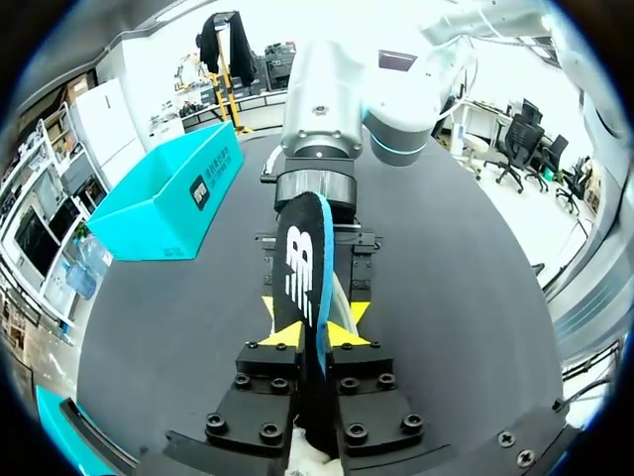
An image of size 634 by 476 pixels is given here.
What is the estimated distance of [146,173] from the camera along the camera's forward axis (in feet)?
1.503

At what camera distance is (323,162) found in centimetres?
19.1

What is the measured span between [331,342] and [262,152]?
0.638m

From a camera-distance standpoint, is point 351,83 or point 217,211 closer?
point 351,83

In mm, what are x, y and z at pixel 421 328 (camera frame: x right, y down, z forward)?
(136, 110, 228)

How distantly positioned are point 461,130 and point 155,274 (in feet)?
9.323

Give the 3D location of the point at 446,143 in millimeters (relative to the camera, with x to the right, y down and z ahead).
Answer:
(1828, -1389, 2260)

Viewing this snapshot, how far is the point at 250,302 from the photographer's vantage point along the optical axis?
27.6 centimetres

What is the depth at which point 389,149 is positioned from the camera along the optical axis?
0.922 feet

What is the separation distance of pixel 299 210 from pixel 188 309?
10.32 inches

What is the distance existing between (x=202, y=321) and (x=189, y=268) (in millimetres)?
114

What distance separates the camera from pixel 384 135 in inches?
9.89

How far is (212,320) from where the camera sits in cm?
25.9

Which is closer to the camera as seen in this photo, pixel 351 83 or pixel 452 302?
pixel 351 83

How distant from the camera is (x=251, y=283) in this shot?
297 mm

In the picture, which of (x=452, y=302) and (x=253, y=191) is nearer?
(x=452, y=302)

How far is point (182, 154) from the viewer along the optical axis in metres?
0.530

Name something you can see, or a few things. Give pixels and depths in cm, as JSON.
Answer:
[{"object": "blue foam insole", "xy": [301, 267], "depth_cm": 12.6}]
